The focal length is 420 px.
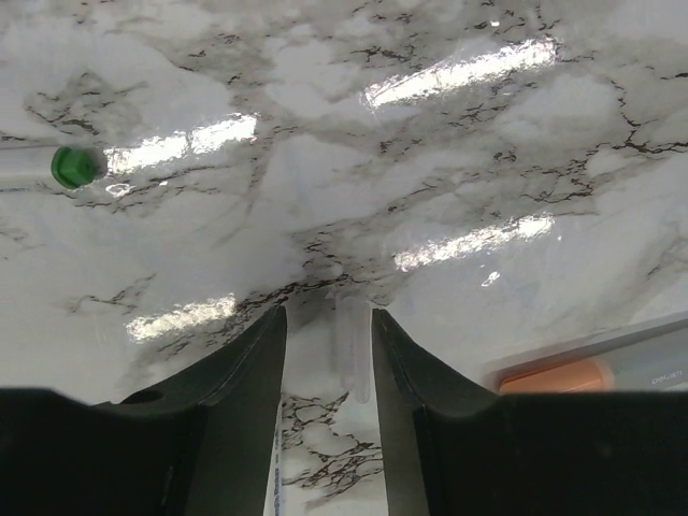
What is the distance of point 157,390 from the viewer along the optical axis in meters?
0.077

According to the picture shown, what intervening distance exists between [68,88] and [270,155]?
0.206 ft

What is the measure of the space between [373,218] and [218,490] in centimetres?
10.2

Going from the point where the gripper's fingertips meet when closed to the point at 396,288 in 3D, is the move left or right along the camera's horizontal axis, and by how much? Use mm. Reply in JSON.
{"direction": "right", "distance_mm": 25}

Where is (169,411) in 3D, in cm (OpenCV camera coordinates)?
(-2.5, 2.1, 5.8)

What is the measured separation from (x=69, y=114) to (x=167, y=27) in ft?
0.134

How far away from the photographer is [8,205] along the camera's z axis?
0.136 meters

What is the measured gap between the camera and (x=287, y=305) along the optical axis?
161 mm

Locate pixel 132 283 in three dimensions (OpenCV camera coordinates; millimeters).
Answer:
(-77, 7, 151)

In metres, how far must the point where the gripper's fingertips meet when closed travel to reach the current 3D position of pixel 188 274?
0.053

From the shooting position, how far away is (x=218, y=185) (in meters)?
0.142

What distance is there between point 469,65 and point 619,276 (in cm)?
10.8

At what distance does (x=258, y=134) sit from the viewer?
0.137 metres

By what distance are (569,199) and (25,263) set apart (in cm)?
19.7

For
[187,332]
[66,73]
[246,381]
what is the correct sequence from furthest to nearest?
[187,332] → [66,73] → [246,381]

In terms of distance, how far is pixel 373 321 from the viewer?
0.138 metres

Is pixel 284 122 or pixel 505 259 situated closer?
pixel 284 122

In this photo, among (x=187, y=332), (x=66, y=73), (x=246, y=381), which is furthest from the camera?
(x=187, y=332)

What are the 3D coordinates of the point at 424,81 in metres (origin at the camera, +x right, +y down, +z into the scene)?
(0.025, -0.059, 0.137)

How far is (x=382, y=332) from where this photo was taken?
0.380ft

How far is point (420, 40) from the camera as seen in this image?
0.433ft

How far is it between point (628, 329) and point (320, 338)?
5.33 inches

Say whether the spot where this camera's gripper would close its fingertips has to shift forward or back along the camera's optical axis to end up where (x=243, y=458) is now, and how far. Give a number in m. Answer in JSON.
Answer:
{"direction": "back", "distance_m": 0.062}

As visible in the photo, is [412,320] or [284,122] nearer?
[284,122]

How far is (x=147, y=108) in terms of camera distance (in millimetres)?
131

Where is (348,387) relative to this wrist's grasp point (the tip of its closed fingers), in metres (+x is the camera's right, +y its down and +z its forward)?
(0.007, 0.034, 0.029)

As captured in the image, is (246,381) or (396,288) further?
(396,288)
